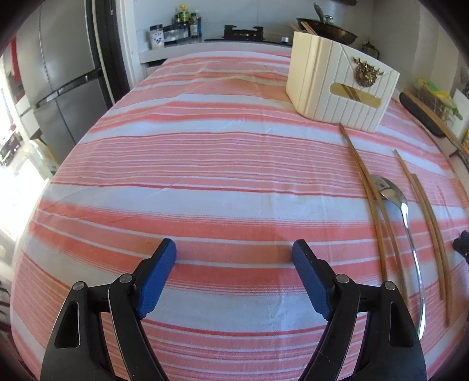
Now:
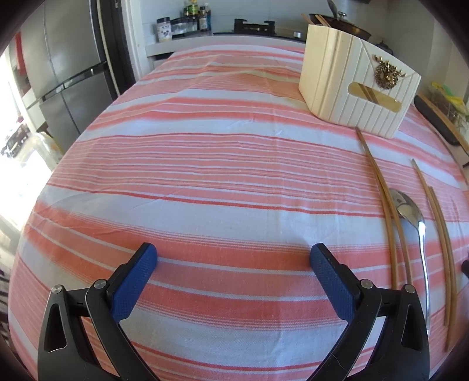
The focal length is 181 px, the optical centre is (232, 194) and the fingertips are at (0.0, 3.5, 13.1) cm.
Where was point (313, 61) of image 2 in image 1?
[298, 66]
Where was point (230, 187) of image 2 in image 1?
[228, 176]
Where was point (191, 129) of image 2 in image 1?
[189, 129]
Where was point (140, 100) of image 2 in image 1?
[139, 104]
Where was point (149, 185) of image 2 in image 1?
[155, 176]
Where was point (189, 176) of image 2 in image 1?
[191, 168]
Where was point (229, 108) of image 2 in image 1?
[223, 110]
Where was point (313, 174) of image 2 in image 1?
[300, 163]
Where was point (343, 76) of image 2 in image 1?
[325, 78]
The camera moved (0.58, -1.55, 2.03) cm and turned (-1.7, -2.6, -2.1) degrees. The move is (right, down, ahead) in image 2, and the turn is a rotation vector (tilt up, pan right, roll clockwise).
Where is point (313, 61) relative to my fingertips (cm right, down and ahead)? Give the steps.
Match in image 1: (298, 66)
Lens distortion: too large to triangulate
Depth by eye ≈ 17.8 cm
Right of the camera ≈ 10.9 cm
Down from the camera ≈ -17.8 cm
From the fingertips = (right, down, depth) - fingertips = (10.9, -17.8, 17.8) - (0.0, 3.5, 13.1) = (10.9, -21.3, 4.7) cm
If I closed now, would that point be between the fingertips? no
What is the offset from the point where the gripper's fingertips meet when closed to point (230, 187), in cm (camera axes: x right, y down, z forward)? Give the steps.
Match in image 1: (228, 176)
Lens distortion: small
Corrected for the turn = (228, 176) rotated by (1.7, 2.6, 2.1) degrees = (237, 171)
Parallax in y = 171 - 187 = -16 px
Pixels from centre = 171 - 194 = -23 px
Depth = (focal length · move down - pixels from centre · move ahead) / parallax = (181 · (-1.55) - (-23) · 2.03) / (-16) = (-280.55 - (-46.69)) / (-16) = -233.86 / (-16) = 14.6 cm
Right of the camera = (x - centre x) · depth / focal length = (230 - 232) · 14.6 / 181 = -0.2 cm
Down from the camera = (y - centre y) · depth / focal length = (187 - 194) · 14.6 / 181 = -0.6 cm
From the fingertips = (right, down, depth) - fingertips = (-0.2, -0.6, 14.6) - (0.0, 3.5, 13.1) = (-0.2, -4.1, 1.5) cm
If I closed now, would that point be between the fingertips? no
